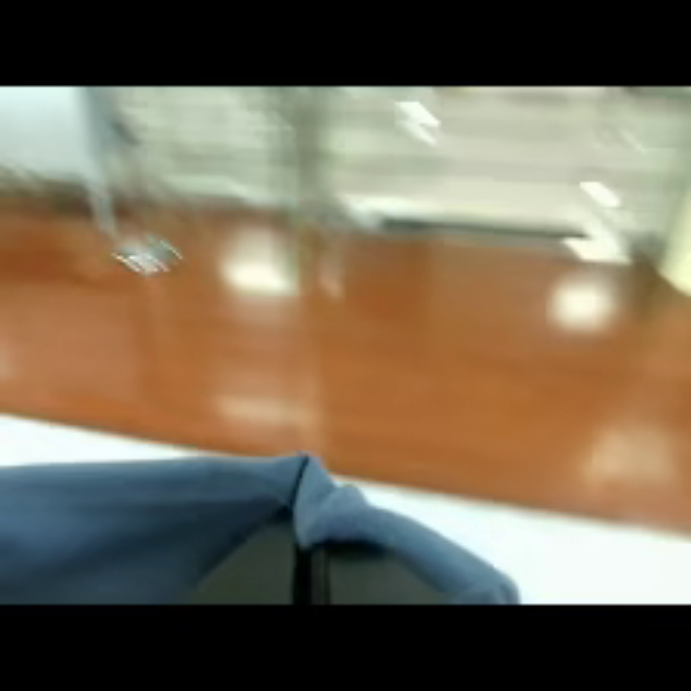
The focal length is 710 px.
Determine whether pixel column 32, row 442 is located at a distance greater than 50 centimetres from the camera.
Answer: yes
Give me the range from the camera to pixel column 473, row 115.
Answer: Depth: 210.9 centimetres.
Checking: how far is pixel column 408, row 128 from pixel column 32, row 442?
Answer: 163.3 centimetres
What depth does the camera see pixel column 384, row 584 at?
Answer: 13.9 centimetres, roughly.
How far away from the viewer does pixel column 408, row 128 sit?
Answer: 219.2 centimetres or so.
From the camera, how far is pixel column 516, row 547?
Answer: 82.8 centimetres from the camera.
